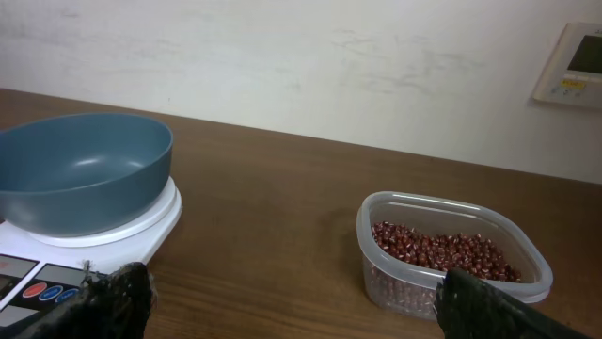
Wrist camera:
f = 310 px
Q: Distance, please: fingertips to the bowl at (87, 161).
A: 366 mm
Q: Distance, please: fingertips to the scale at (42, 259).
A: 290 mm
